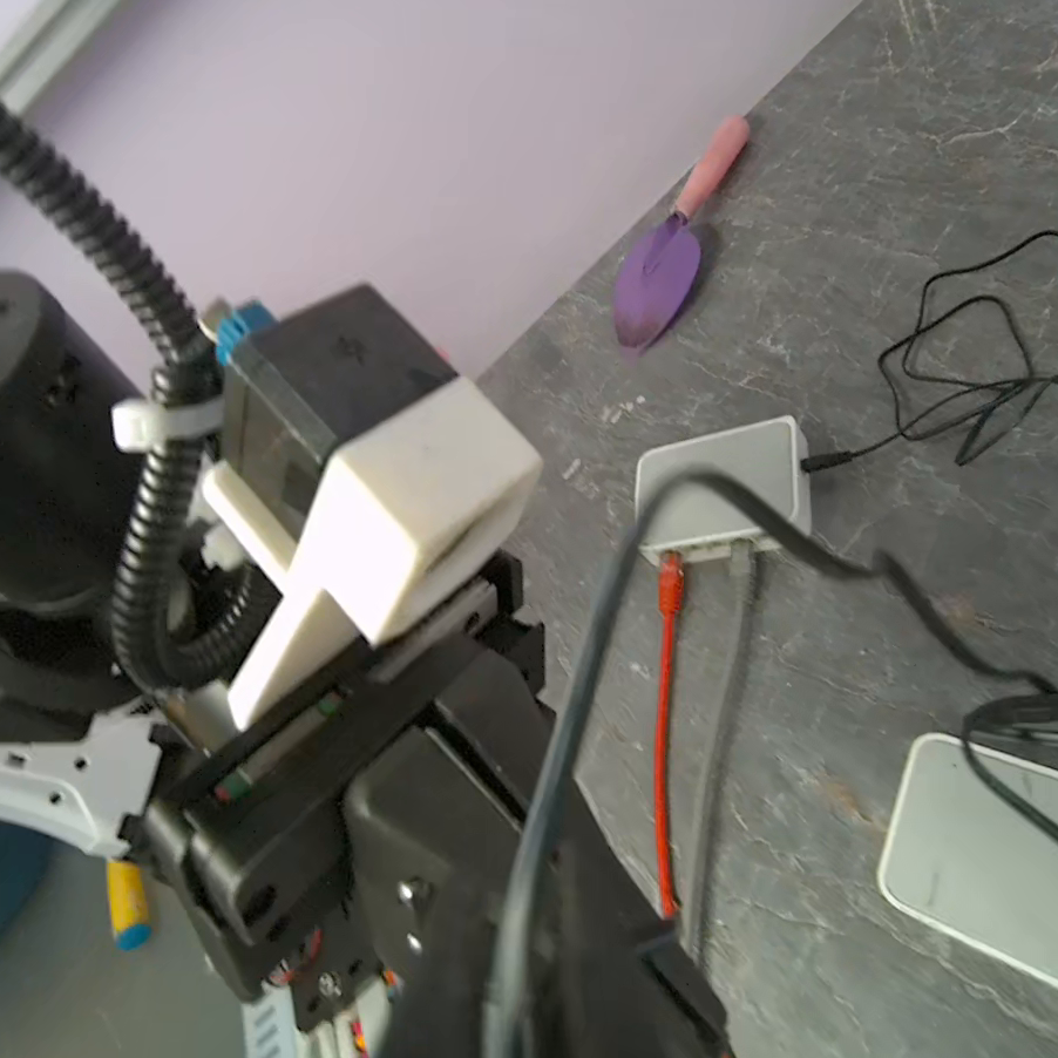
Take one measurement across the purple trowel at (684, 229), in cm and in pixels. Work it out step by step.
True size ≈ 20.2 cm
Edges: (619, 342), (747, 123)
Apparent size = √((747 - 619)² + (342 - 123)²) = 254 px
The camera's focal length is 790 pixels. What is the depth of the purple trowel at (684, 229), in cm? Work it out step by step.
Distance from the camera = focal length · true size / apparent size = 790 · 20.2 / 254 = 62.8 cm
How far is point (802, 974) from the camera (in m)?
0.347
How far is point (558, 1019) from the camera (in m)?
0.072
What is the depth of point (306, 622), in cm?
14.0
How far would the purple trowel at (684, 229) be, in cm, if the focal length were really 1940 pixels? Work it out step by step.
Distance from the camera = focal length · true size / apparent size = 1940 · 20.2 / 254 = 154.3 cm
